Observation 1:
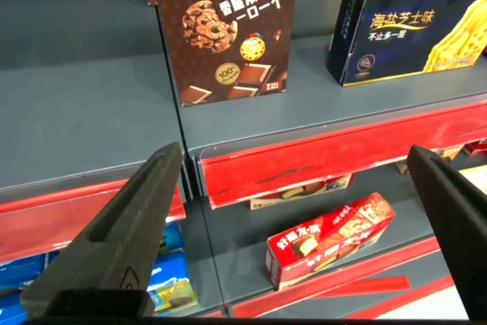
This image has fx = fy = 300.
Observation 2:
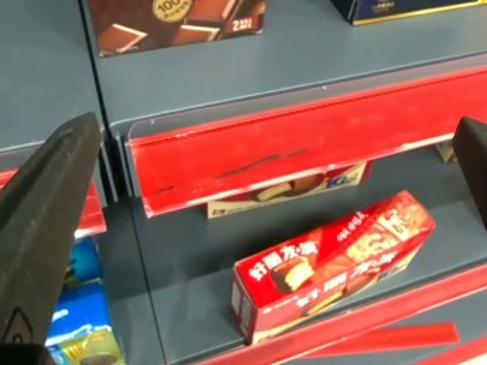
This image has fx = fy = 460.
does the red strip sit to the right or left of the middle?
Right.
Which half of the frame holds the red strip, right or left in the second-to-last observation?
Right.
